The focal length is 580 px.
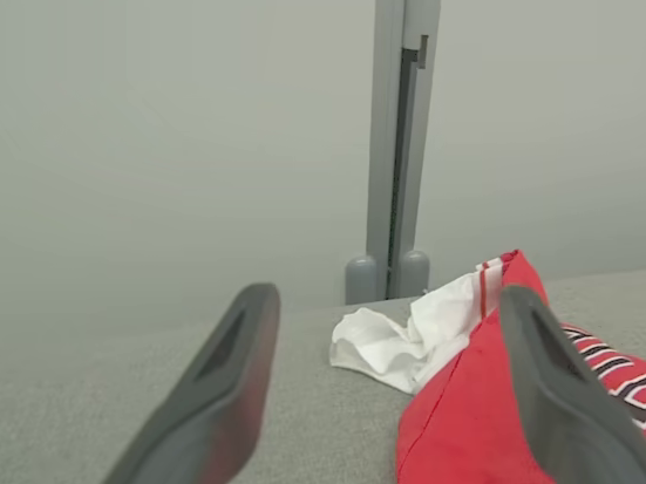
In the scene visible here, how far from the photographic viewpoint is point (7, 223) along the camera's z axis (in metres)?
0.62

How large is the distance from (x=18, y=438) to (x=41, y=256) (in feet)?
1.20

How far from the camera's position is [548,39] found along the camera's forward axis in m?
0.60

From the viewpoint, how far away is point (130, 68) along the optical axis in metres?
0.57

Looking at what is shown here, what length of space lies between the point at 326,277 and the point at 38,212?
312 millimetres

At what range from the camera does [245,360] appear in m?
0.09

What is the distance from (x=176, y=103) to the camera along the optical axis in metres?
0.59

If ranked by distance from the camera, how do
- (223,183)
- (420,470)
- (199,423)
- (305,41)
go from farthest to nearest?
(223,183)
(305,41)
(420,470)
(199,423)

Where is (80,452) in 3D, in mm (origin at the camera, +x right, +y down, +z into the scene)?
(-121, 106, 301)

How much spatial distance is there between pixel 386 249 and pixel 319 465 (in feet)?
1.46

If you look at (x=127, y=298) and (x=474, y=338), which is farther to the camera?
(x=127, y=298)

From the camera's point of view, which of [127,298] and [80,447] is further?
[127,298]

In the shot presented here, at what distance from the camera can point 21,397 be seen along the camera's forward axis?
1.128 feet

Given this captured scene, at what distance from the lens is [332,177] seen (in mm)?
649

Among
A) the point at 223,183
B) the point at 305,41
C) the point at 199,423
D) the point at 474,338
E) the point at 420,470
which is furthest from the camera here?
the point at 223,183

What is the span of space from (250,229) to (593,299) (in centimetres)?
38.5

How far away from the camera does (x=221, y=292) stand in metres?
0.69

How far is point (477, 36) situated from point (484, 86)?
5.4 centimetres

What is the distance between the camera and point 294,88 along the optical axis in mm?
596

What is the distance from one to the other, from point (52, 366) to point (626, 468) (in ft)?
1.22

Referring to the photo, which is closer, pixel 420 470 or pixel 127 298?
pixel 420 470

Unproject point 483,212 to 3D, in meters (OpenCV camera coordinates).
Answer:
(0.200, -0.037, 0.700)

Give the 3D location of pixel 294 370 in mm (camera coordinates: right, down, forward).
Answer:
(-17, 79, 352)
